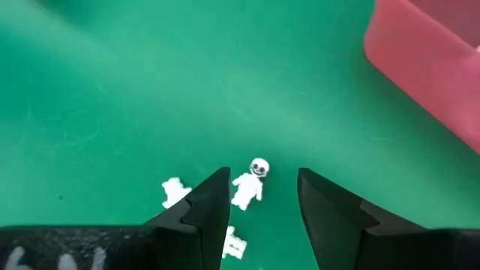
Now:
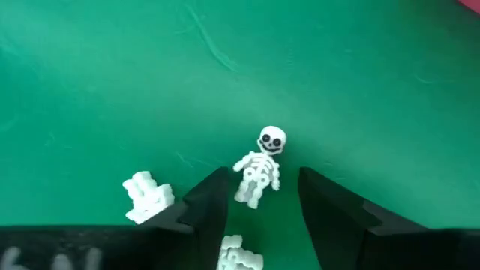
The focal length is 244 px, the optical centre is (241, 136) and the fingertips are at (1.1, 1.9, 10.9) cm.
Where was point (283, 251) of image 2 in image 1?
[265, 241]
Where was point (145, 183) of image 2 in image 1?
[176, 185]
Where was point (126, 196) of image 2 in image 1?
[163, 192]
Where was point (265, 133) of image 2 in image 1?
[255, 163]
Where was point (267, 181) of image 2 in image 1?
[254, 193]
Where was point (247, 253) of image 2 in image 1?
[237, 238]
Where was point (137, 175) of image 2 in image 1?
[171, 179]
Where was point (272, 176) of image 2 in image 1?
[257, 190]
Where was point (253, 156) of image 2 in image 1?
[246, 176]
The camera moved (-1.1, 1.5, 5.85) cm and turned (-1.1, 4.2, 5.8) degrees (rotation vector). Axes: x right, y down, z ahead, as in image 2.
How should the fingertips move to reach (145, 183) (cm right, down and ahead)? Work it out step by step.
Same point in image 1: (176, 185)
Lens distortion: small
Corrected for the turn = (176, 185) rotated by (1.1, -4.2, -5.8) degrees = (162, 188)
Shift in x = 162 − 145 = 17 px
Pixels from centre = 162 − 241 = -79 px
Depth = (focal length × move right − pixels from centre × move ahead) / shift = (244 × (-1.1) − (-79) × 5.85) / 17 = (-268.4 − (-462.15)) / 17 = 193.75 / 17 = 11.4 cm
Right of the camera = (x − centre x) × depth / focal length = (145 − 241) × 11.4 / 244 = -4.5 cm
Down from the camera = (y − centre y) × depth / focal length = (183 − 136) × 11.4 / 244 = 2.2 cm
From the fingertips = (right, down, depth) − fingertips = (-4.5, 2.2, 11.4) − (1.1, 1.9, 10.9) = (-5.6, 0.3, 0.5) cm
Between the fingers? no
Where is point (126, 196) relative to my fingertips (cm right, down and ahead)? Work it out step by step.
Same point in image 1: (163, 192)
Lens distortion: small
Corrected for the turn = (163, 192) rotated by (1.1, -4.2, -5.8) degrees = (149, 197)
Shift in x = 149 − 126 = 23 px
Pixels from centre = 149 − 241 = -92 px
Depth = (focal length × move right − pixels from centre × move ahead) / shift = (244 × (-1.1) − (-92) × 5.85) / 23 = (-268.4 − (-538.2)) / 23 = 269.8 / 23 = 11.7 cm
Right of the camera = (x − centre x) × depth / focal length = (126 − 241) × 11.7 / 244 = -5.5 cm
Down from the camera = (y − centre y) × depth / focal length = (196 − 136) × 11.7 / 244 = 2.9 cm
From the fingertips = (right, down, depth) − fingertips = (-5.5, 2.9, 11.7) − (1.1, 1.9, 10.9) = (-6.6, 1.0, 0.8) cm
Between the fingers? no
